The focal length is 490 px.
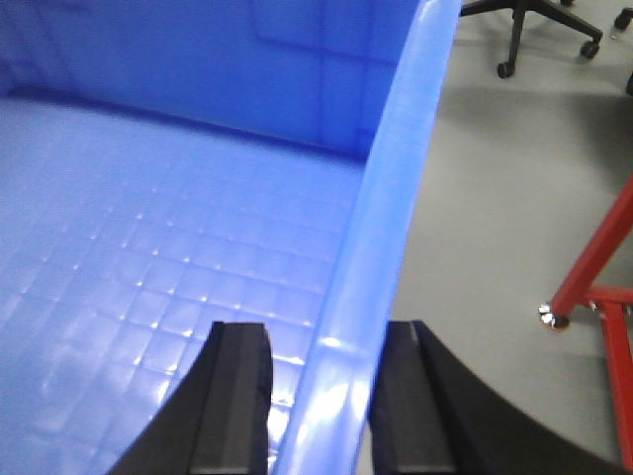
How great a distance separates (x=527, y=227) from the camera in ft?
3.79

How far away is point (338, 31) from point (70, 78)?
0.21 m

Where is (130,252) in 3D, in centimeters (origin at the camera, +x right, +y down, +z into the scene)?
(-11.2, 2.0, 30.0)

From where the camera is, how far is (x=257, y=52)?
29.9 centimetres

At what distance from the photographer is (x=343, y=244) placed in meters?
0.15

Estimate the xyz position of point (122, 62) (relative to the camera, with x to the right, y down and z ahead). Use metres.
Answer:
(-0.133, -0.109, 0.342)

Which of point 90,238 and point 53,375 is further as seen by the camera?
point 90,238

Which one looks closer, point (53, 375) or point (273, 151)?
point (53, 375)

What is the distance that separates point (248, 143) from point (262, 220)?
0.228 ft

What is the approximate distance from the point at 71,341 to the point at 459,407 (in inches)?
9.29

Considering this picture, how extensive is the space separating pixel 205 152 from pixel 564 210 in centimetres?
107.0

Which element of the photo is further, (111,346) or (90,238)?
(90,238)

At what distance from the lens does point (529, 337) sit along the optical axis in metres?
1.04

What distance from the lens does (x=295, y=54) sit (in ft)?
0.94

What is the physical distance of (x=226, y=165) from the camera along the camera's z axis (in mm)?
340

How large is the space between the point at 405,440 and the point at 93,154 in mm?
332

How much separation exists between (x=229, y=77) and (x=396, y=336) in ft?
0.84

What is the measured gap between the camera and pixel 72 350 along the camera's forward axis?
253 mm

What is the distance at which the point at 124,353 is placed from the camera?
253 millimetres

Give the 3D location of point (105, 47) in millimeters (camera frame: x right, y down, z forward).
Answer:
(-141, -117, 334)

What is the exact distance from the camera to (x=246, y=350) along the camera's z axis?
0.327 ft
